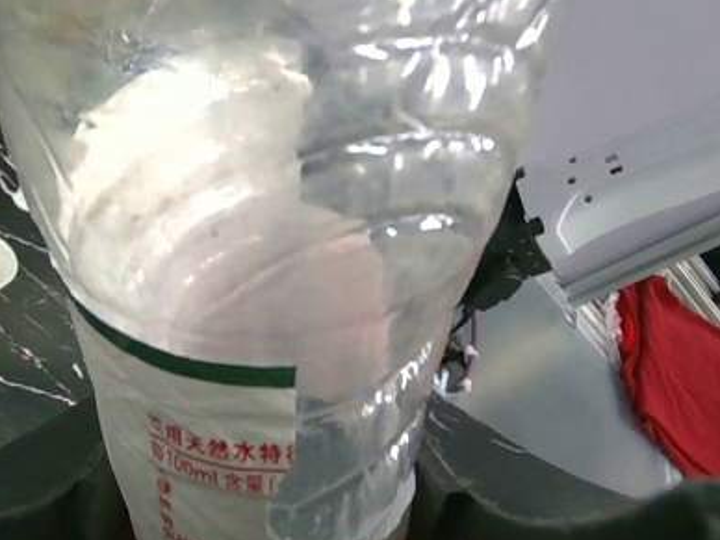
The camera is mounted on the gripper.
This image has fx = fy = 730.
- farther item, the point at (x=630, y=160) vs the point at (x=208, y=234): the point at (x=630, y=160)
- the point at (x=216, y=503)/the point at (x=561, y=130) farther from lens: the point at (x=561, y=130)
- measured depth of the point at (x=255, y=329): 6.1 cm
